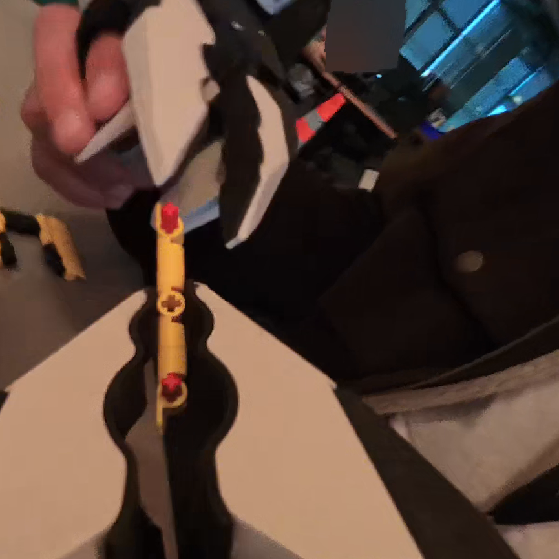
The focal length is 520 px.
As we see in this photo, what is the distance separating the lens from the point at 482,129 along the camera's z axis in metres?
0.414

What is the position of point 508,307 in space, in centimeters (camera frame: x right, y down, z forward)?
(12.8, 2.2, 33.9)

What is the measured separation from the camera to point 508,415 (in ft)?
1.107

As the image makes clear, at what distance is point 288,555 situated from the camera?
64mm

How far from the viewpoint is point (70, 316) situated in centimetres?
27.7

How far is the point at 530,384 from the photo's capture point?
0.335 metres

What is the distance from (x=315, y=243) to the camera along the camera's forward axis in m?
0.402

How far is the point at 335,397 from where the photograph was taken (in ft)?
0.314

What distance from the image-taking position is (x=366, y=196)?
437 mm

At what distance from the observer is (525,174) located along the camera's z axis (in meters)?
0.363
